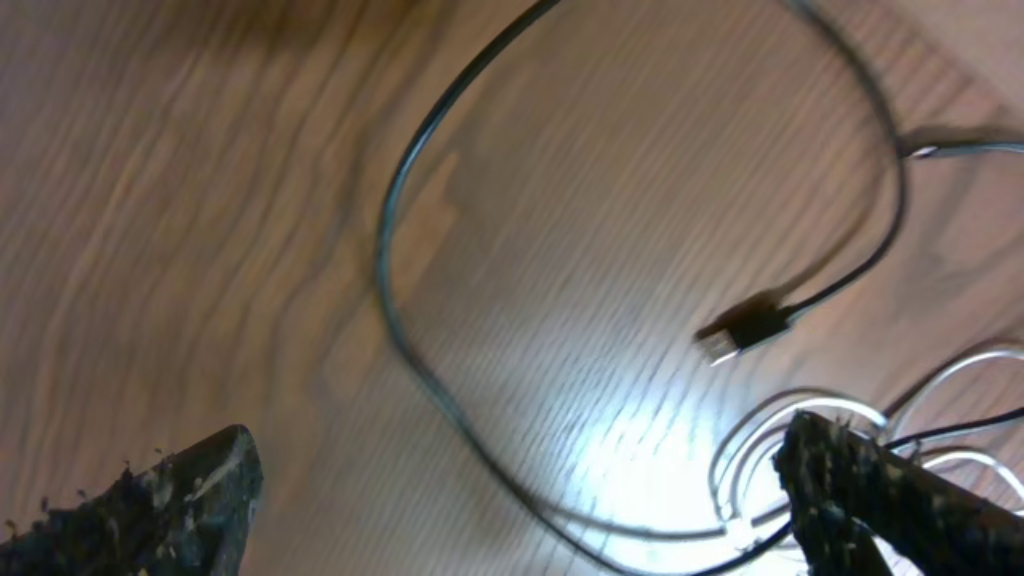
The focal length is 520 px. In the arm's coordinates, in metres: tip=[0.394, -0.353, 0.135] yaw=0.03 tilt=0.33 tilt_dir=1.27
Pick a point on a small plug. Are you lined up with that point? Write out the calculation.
Small plug: at (752, 322)
Spot straight below the gripper: (474, 326)
Error right in the picture ≈ 0.131 m
Error up in the picture ≈ 0.000 m
Picture right, in the arm's axes = (cos(yaw), sin(yaw)) = (cos(0.03), sin(0.03)) = (1.000, 0.030)
Picture up, in the arm's axes = (-sin(yaw), cos(yaw)) = (-0.030, 1.000)
Move = error right * picture right + error up * picture up = 0.131 * (1.000, 0.030) + 0.000 * (-0.030, 1.000) = (0.131, 0.004) m
New position = tip + move = (0.394, -0.353) + (0.131, 0.004) = (0.525, -0.349) m
Distance to move = sqrt(0.131^2 + 0.004^2) = 0.131 m
Lined up (within 0.02 m)? 0.131 >= 0.02, so no
